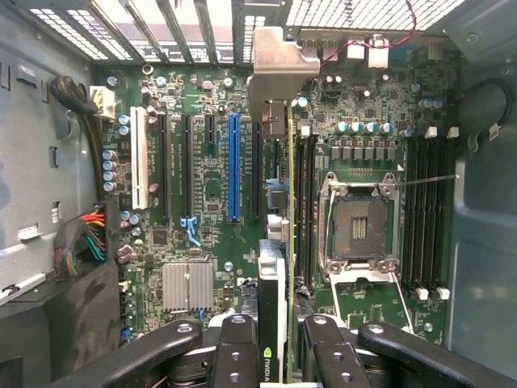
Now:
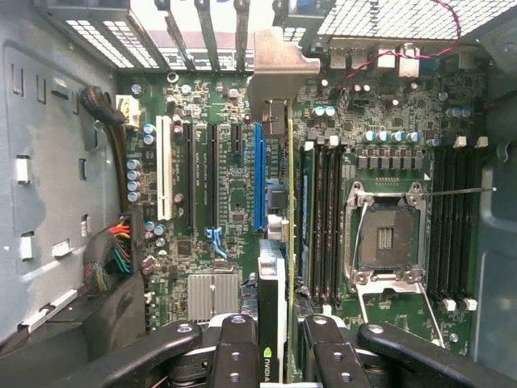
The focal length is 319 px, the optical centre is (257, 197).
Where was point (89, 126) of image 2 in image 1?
[61, 115]
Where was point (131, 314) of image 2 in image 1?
[102, 299]
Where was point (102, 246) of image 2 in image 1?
[72, 233]
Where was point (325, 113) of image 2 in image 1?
[297, 104]
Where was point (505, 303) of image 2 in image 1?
[477, 292]
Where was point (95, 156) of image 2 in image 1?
[68, 145]
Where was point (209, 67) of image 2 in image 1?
[183, 59]
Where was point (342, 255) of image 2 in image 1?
[317, 244]
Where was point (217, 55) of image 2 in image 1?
[189, 47]
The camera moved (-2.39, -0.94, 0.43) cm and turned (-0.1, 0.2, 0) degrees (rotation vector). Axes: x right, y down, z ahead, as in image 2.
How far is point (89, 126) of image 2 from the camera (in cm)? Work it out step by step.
Match in image 1: (61, 115)
Lens distortion: small
With the camera's turn undone = (61, 115) rotated by (0.1, -0.2, 0) degrees = (59, 114)
Parallax in x = 59 - 89 = -30 px
Pixels from centre = 59 - 257 = -198 px
Depth = (focal length * move right - pixels from centre * move ahead) / parallax = (319 * (-2.39) - (-198) * 0.43) / (-30) = (-762.41 - (-85.14)) / (-30) = -677.27 / (-30) = 22.6 cm
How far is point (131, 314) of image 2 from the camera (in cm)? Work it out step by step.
Match in image 1: (102, 299)
Lens distortion: small
With the camera's turn undone = (102, 299) rotated by (0.1, -0.2, 0) degrees = (101, 299)
Parallax in x = 101 - 131 = -30 px
Pixels from centre = 101 - 257 = -156 px
Depth = (focal length * move right - pixels from centre * move ahead) / parallax = (319 * (-2.39) - (-156) * 0.43) / (-30) = (-762.41 - (-67.08)) / (-30) = -695.33 / (-30) = 23.2 cm
